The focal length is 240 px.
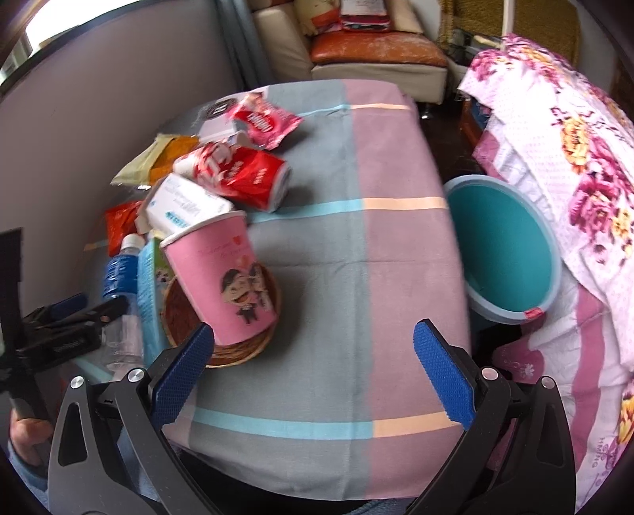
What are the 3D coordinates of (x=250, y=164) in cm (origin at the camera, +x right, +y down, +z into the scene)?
(-6.2, -9.1, 22.3)

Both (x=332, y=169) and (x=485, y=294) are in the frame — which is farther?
(x=485, y=294)

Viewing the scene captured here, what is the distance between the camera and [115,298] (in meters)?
0.161

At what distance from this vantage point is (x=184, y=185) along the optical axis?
10.17 inches

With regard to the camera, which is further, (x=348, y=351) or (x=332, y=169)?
(x=332, y=169)

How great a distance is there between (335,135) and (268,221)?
0.521 feet

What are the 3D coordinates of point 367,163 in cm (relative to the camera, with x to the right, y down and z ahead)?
(6.5, -11.1, 27.1)

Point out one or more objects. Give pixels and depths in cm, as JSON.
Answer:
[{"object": "counter", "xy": [357, 277], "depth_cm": 21.0}]

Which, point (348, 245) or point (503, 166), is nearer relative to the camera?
point (348, 245)

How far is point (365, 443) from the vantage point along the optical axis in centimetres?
14.4

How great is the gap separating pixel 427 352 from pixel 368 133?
296 mm

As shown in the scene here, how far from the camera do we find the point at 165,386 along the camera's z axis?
63mm

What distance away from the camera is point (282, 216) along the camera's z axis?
0.255m

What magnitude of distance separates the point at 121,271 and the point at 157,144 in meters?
0.225

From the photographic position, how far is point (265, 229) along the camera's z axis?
25.0 cm

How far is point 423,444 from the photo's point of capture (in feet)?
0.441

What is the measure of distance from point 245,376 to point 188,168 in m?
0.262

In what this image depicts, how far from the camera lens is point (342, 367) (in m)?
0.179
